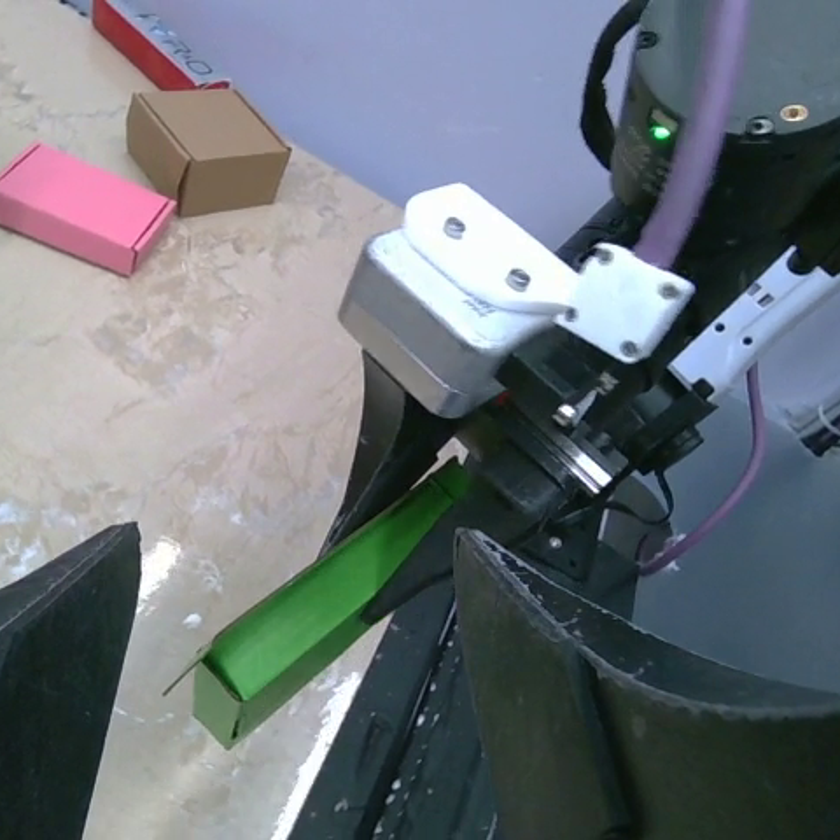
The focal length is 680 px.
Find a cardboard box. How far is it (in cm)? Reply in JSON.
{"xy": [202, 144], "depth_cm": 59.9}
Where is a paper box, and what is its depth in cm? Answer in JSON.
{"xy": [298, 630], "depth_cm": 25.2}
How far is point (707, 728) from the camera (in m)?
0.050
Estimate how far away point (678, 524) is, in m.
0.596
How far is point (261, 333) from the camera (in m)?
0.573
